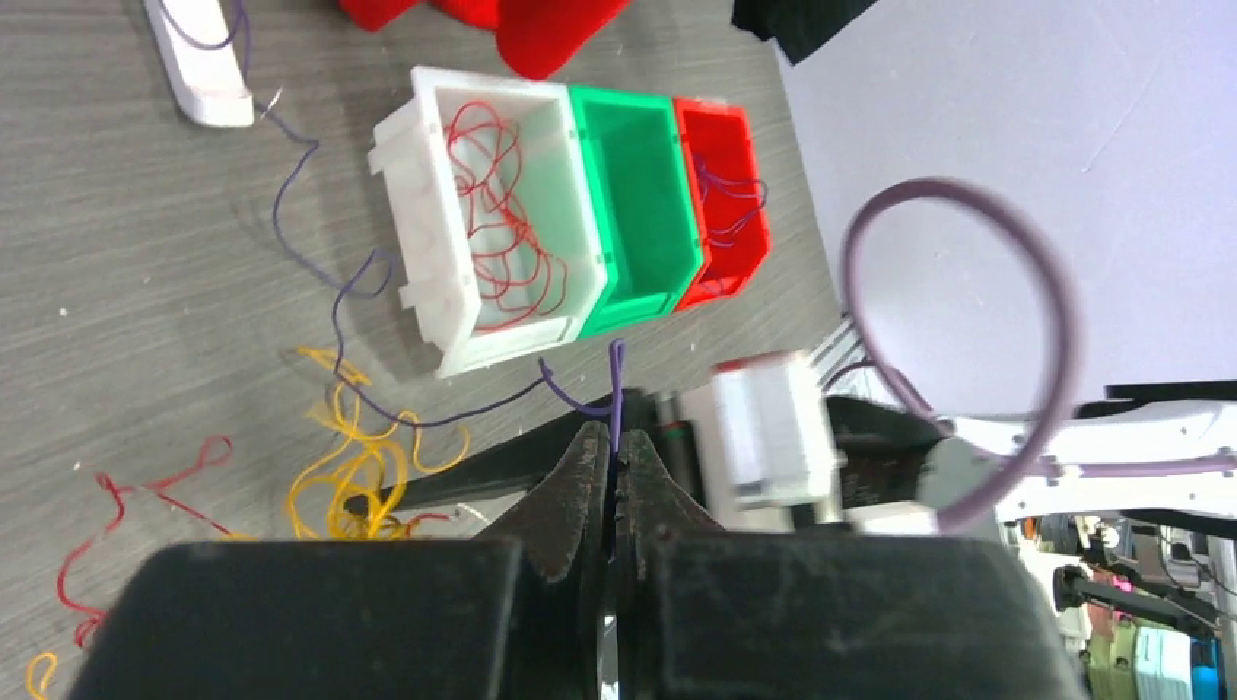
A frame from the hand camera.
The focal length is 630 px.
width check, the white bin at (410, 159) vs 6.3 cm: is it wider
yes

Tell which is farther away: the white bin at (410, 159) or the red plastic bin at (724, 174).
red plastic bin

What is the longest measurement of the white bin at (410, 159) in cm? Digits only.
18.5

